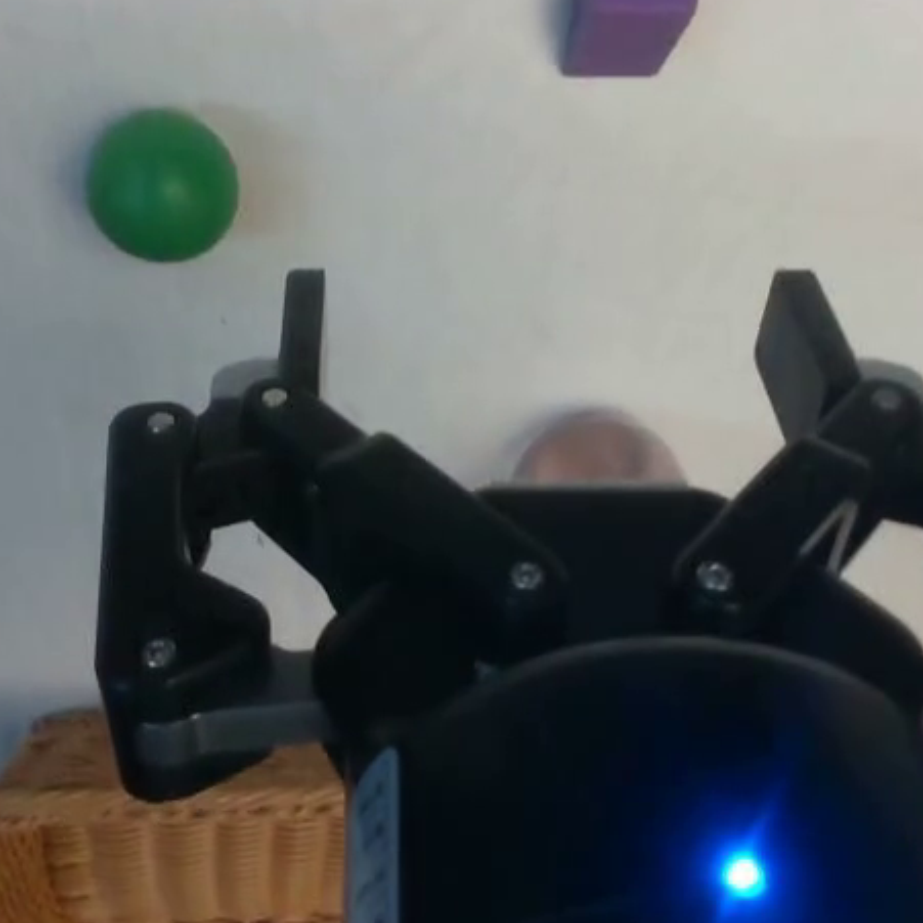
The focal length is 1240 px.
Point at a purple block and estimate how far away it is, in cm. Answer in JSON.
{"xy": [631, 17], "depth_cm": 33.6}
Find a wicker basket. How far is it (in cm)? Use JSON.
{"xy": [48, 862], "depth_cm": 55.9}
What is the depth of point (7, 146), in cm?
37.6
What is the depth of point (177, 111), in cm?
36.1
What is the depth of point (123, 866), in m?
0.57
